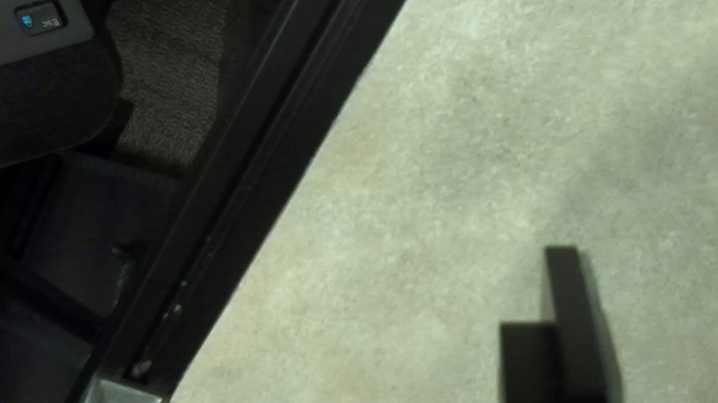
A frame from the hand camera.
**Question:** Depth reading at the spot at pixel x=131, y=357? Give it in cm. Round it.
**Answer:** 24 cm

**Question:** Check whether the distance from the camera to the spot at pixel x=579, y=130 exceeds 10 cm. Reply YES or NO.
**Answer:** YES

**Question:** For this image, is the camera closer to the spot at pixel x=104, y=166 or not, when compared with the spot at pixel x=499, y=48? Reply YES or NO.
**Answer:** NO

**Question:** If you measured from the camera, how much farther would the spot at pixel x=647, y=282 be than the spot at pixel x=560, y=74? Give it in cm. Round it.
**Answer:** 3 cm

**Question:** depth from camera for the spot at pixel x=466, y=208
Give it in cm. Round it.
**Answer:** 23 cm

